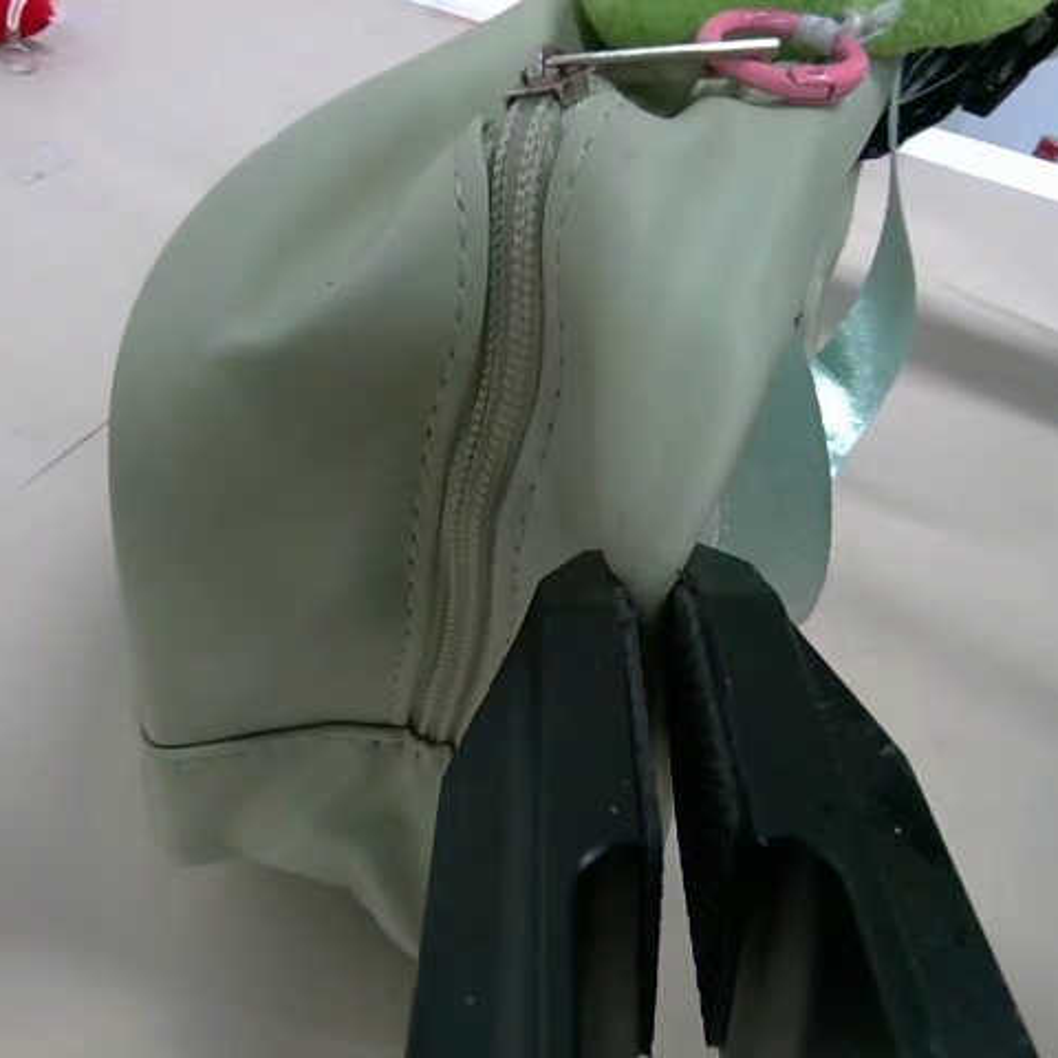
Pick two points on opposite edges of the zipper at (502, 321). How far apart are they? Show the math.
True span ≈ 9.1 cm
Edges: (425, 736), (550, 69)
Span in pixels = √((550 - 425)² + (736 - 69)²) = 679 px
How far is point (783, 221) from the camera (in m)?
0.094
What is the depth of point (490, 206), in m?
0.098
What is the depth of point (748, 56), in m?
0.107
